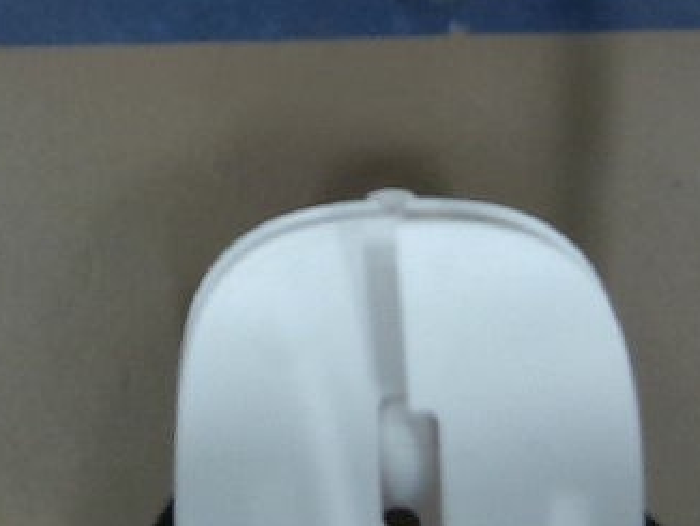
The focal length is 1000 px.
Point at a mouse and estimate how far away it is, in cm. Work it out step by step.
Position in the image: (409, 471)
Opposite edges: (177, 436), (638, 436)
Apparent span = 638 - 177 = 461 px
Physical span: about 5.8 cm
Depth = focal length * physical span / apparent span = 1000 * 5.8 / 461 = 12.6 cm
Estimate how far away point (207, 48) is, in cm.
13.6
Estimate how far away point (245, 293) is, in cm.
12.4
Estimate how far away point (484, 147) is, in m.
0.140
